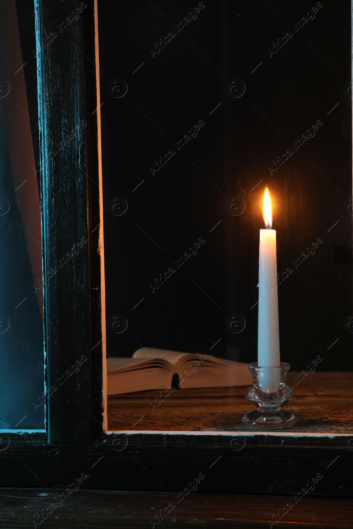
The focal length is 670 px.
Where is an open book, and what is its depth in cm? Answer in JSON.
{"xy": [172, 369], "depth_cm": 91.4}
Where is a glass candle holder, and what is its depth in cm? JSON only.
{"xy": [269, 398], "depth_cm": 76.4}
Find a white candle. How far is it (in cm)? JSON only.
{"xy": [268, 306], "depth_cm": 75.7}
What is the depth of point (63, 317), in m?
0.738
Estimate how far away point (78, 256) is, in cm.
74.0
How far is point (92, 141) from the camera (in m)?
0.750
